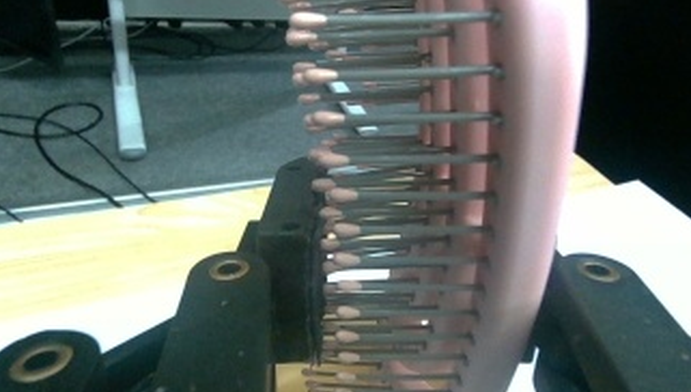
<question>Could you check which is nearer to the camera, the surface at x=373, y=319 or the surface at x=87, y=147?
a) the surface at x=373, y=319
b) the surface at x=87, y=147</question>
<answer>a) the surface at x=373, y=319</answer>
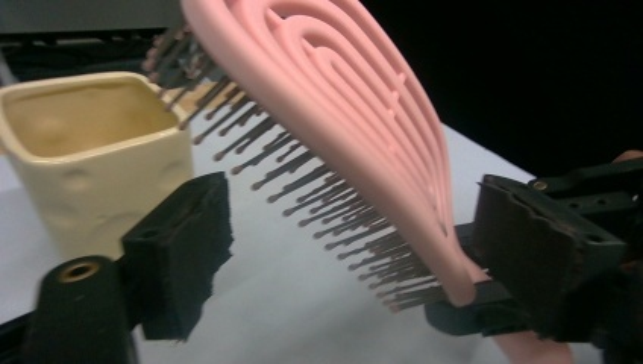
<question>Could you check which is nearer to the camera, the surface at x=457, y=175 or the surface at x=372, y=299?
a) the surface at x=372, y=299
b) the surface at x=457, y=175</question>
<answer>a) the surface at x=372, y=299</answer>
